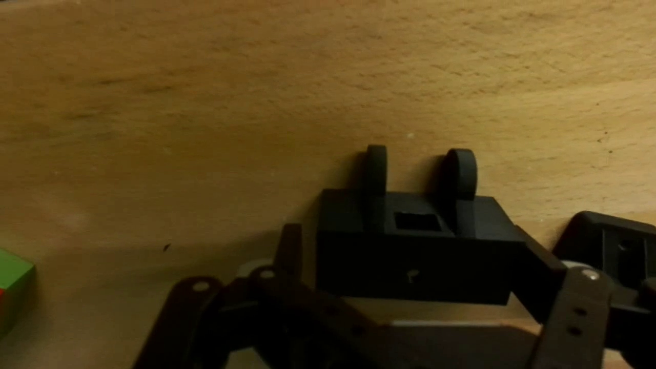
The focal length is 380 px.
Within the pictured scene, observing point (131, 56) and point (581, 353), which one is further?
point (131, 56)

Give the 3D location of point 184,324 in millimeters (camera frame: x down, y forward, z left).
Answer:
(34, 92, 35)

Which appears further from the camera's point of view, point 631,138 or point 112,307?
point 112,307

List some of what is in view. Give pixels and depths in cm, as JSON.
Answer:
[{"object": "black two-pronged block", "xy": [418, 258], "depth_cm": 14.0}]

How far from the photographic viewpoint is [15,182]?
0.175m

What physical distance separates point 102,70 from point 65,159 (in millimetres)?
47

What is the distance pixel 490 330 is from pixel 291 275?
0.057 meters

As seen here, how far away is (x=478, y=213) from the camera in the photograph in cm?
15.2

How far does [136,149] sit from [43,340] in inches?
5.80

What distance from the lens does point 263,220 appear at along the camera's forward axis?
0.177 m

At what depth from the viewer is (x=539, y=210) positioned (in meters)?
0.168

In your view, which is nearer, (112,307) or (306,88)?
(306,88)

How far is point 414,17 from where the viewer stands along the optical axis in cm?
13.6

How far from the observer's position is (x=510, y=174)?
0.529 feet

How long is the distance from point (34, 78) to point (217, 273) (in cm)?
11.6

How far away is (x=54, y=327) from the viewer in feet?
0.710

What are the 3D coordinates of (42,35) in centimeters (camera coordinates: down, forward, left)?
(-5.8, 14.5, 11.0)

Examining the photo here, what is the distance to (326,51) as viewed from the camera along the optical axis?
0.467 feet
